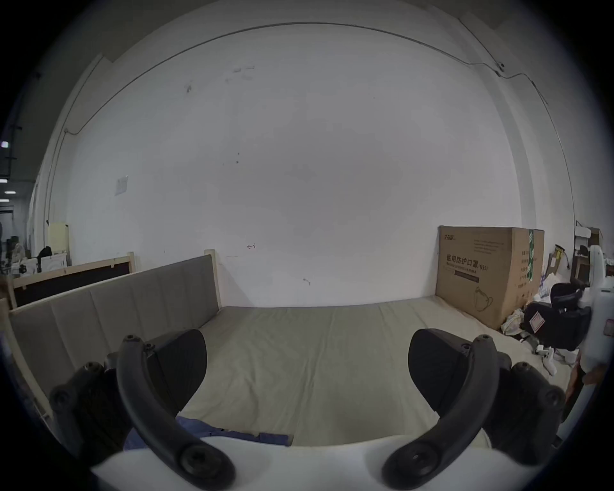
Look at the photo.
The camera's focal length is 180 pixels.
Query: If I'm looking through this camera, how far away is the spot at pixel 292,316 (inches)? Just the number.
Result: 37.6
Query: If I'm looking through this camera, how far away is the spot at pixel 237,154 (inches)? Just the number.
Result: 40.0
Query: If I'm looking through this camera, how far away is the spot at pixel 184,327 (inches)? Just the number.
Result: 26.1
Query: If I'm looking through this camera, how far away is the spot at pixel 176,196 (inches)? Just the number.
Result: 41.1
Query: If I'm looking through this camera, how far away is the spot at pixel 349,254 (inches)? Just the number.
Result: 41.8
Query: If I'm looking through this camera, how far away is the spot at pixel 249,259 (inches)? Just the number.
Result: 42.3
